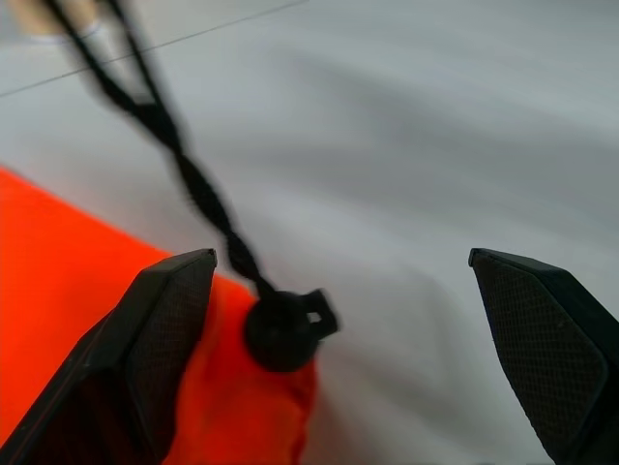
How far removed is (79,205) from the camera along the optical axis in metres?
0.181

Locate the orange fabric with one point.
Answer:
(57, 263)

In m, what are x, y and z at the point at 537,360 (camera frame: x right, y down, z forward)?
(0.044, 0.024, 0.072)

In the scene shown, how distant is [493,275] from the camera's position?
0.091m

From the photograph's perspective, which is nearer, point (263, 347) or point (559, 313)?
point (559, 313)

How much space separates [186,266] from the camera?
8.3 centimetres

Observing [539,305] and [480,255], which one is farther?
[480,255]

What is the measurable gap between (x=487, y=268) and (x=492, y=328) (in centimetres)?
1.5

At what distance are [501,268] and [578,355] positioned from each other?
0.028 metres

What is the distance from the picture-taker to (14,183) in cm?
18.3

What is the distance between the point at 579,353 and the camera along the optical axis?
61 millimetres

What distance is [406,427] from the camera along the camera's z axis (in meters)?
0.117

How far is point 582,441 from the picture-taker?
60 mm

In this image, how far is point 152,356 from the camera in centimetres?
6.5

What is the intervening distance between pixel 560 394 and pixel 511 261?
2.9 cm

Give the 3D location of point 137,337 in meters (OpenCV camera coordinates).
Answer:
(-0.028, 0.017, 0.062)

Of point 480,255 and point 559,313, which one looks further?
point 480,255
